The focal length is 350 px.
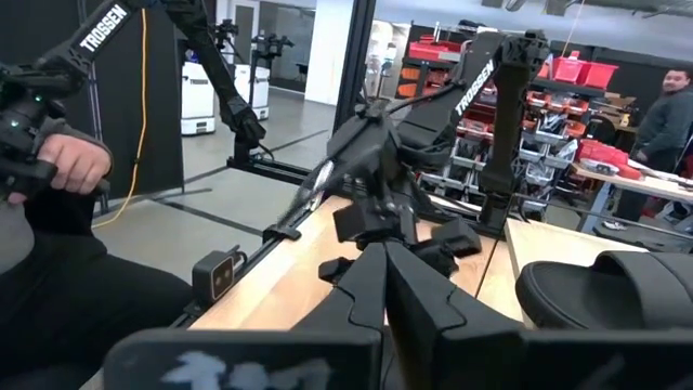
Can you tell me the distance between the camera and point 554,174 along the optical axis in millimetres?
1971

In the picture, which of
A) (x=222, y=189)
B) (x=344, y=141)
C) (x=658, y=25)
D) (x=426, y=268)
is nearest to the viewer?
(x=426, y=268)

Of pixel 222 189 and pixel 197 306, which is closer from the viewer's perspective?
pixel 197 306

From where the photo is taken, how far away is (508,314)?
0.486m

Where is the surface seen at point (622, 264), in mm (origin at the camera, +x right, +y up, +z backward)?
(184, -47, -233)

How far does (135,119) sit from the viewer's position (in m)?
2.015

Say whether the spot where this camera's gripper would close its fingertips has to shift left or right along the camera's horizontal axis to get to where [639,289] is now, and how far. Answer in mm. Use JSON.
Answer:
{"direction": "right", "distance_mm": 168}

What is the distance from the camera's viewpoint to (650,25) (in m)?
3.427

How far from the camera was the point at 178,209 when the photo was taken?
2.180m

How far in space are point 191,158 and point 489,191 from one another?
2857mm

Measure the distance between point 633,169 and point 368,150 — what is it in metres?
2.184

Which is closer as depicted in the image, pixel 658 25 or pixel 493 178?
pixel 493 178

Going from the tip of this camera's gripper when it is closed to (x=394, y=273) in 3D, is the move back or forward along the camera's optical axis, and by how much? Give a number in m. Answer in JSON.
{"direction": "back", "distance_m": 0.025}

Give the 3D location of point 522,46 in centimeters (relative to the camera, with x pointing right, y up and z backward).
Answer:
(26.3, 22.6, -52.5)

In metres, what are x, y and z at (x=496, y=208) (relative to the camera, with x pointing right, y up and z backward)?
(0.304, -0.026, -0.716)

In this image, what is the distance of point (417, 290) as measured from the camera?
0.236 feet

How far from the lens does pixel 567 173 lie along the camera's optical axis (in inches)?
80.05

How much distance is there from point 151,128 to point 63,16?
2.170ft

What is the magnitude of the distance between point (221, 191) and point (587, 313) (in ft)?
8.411

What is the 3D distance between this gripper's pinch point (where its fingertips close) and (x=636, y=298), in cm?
23.2

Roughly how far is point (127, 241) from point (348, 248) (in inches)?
65.86

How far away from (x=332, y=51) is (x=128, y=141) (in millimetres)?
3177

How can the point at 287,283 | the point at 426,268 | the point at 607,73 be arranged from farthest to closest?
1. the point at 607,73
2. the point at 287,283
3. the point at 426,268

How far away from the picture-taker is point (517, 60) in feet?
1.745

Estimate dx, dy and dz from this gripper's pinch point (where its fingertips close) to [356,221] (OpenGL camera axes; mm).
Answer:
(-2, -7, -235)

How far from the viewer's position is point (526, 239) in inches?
15.44
